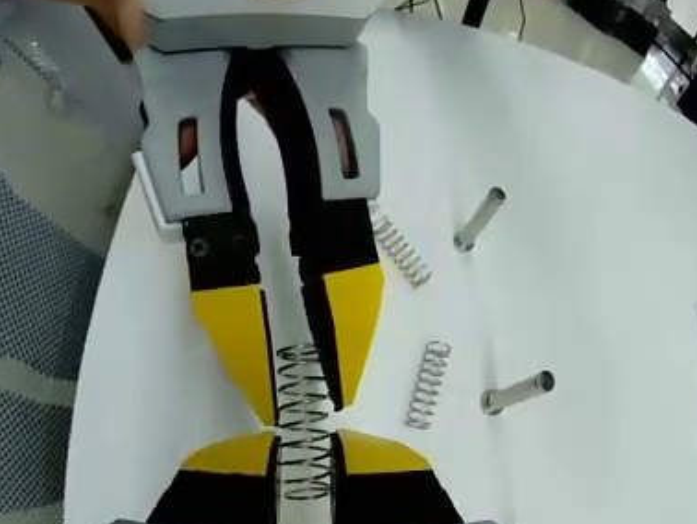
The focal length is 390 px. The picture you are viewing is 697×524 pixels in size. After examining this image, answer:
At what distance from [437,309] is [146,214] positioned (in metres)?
0.208

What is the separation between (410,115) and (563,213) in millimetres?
170

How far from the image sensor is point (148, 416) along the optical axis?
0.182 meters

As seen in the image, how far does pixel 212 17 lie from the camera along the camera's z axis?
94 mm

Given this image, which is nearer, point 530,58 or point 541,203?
point 541,203

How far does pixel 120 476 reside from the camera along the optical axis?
6.31 inches

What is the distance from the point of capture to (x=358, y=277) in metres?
0.126

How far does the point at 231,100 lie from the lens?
119 millimetres

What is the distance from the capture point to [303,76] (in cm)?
12.5

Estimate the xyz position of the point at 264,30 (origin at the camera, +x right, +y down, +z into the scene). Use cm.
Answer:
(-2.4, -7.4, 10.7)

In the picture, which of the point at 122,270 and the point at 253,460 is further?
the point at 122,270

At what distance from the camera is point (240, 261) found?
0.113 meters

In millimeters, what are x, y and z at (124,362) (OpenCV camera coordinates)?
(-127, 58, 193)

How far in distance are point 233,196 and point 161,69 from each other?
50mm

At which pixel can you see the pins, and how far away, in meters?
(480, 216), 0.249 meters

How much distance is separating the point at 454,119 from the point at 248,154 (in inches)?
8.09

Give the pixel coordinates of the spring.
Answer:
(305, 423)

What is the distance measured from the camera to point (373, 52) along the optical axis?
404mm

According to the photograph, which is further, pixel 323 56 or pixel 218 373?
pixel 218 373
